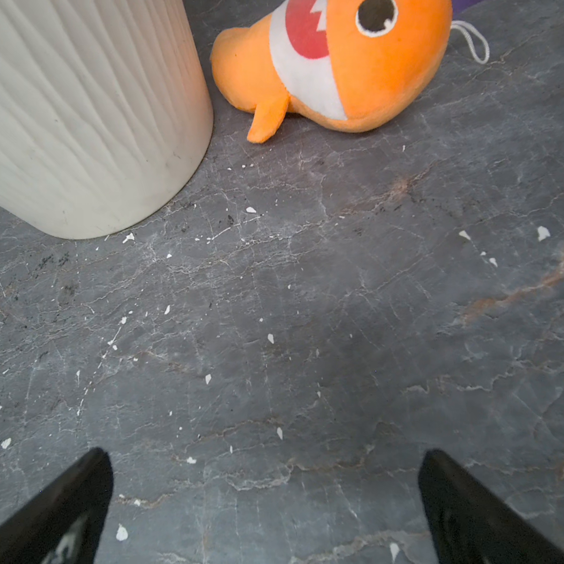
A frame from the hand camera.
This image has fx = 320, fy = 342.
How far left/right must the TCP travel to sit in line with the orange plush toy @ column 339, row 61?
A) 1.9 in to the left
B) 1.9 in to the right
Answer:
B
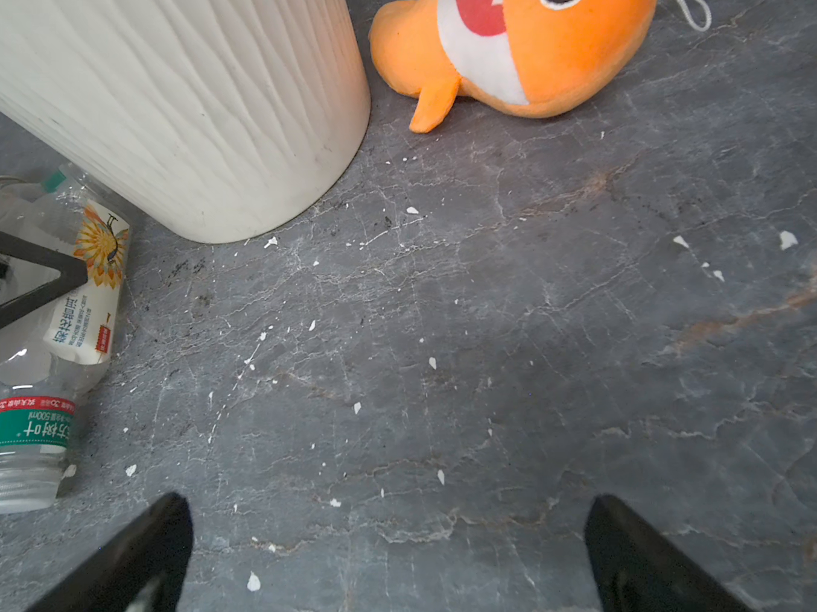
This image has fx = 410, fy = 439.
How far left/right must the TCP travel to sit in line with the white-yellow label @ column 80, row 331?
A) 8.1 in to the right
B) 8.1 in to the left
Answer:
B
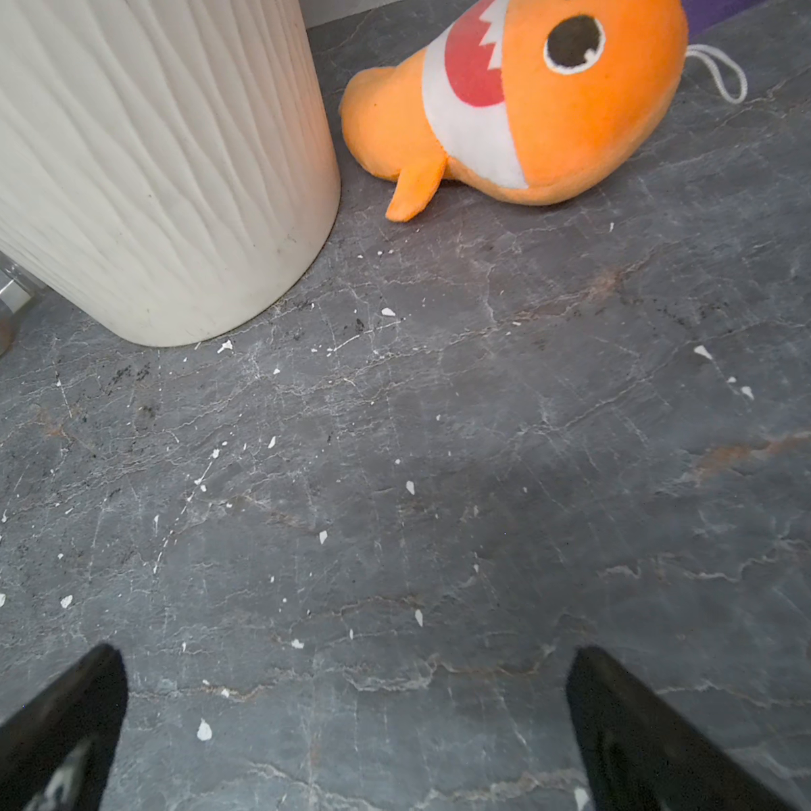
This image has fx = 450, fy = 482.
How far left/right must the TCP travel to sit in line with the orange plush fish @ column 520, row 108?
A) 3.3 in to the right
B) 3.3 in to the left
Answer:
A
